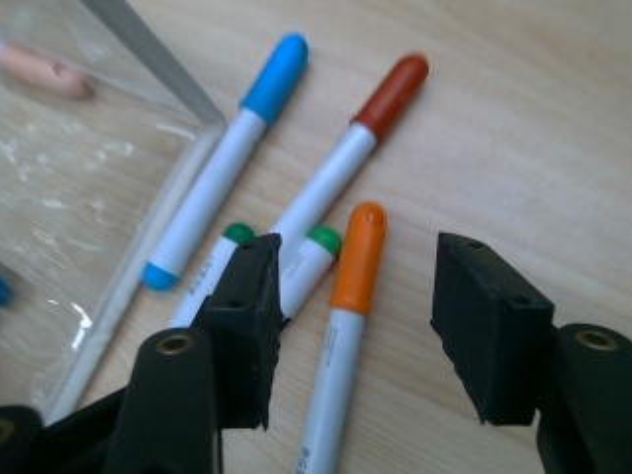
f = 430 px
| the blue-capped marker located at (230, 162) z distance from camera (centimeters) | 19.2 |
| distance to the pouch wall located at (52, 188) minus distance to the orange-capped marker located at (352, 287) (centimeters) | 3.7 |
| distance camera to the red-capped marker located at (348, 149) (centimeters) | 19.0 |
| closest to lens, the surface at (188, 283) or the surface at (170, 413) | surface at (170, 413) |
